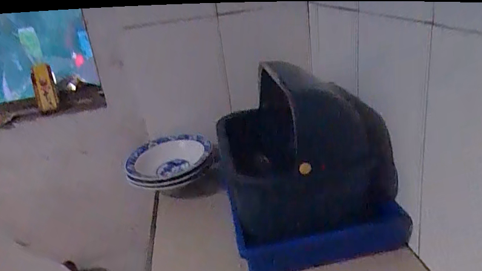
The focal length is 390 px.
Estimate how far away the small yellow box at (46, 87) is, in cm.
113.2
